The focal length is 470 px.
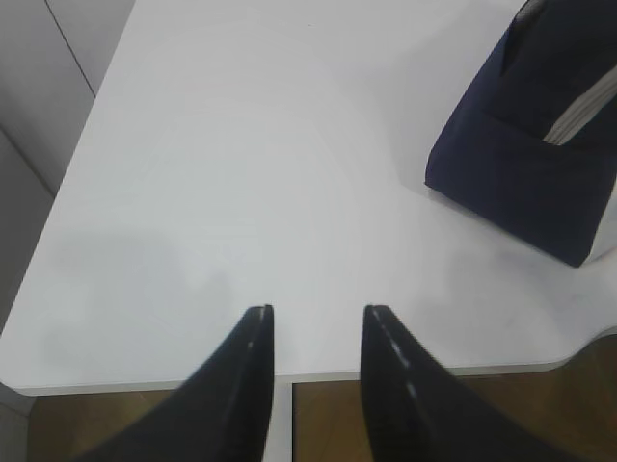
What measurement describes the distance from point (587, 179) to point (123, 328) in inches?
13.31

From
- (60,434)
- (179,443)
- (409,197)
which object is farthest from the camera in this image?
(60,434)

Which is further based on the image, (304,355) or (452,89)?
(452,89)

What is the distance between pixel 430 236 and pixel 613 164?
13.5cm

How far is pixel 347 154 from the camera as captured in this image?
0.449 m

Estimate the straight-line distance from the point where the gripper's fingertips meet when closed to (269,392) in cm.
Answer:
1.8

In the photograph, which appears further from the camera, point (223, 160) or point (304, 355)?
point (223, 160)

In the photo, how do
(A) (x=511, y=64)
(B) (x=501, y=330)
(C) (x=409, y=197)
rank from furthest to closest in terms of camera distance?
(C) (x=409, y=197), (B) (x=501, y=330), (A) (x=511, y=64)

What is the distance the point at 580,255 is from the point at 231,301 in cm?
25.9

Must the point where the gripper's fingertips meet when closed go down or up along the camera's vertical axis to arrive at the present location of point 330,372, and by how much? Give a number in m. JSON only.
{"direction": "down", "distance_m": 0.075}

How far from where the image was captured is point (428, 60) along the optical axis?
0.531 meters

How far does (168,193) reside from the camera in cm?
43.0

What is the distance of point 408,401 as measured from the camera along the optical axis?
77 millimetres

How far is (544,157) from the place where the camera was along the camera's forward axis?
313 millimetres

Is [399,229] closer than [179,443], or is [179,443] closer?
[179,443]

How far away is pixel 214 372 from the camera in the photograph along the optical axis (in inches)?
3.33

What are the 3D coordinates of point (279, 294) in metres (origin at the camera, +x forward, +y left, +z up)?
(0.362, 0.023, -0.060)

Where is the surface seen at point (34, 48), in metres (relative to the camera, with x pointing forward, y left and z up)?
(0.760, 0.436, 0.265)

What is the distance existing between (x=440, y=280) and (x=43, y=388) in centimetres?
29.1

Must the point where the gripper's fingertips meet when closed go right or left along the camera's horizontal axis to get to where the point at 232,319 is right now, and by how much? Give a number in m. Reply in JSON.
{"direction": "left", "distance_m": 0.058}

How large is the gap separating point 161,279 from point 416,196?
0.224 meters

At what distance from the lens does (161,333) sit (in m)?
0.347

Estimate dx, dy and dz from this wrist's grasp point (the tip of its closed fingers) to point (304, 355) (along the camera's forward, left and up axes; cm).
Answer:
(21.2, 0.5, -6.7)

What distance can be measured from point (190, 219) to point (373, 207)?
15.9 cm

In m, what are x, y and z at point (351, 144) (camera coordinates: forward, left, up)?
(0.457, -0.041, 0.068)

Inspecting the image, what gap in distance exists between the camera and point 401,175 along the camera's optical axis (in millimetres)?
429

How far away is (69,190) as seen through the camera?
437mm
